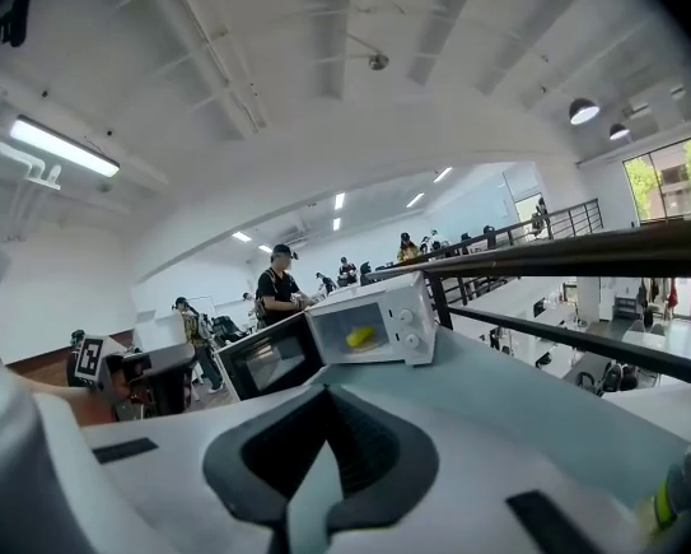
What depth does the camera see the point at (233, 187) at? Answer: 214.0 cm
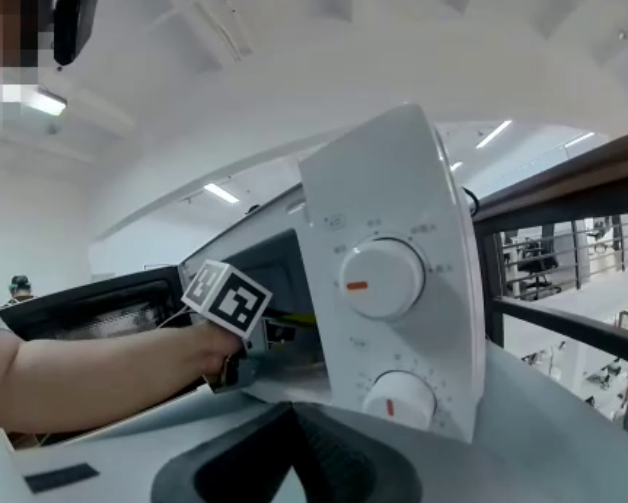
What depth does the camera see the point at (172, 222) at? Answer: 411.1 cm
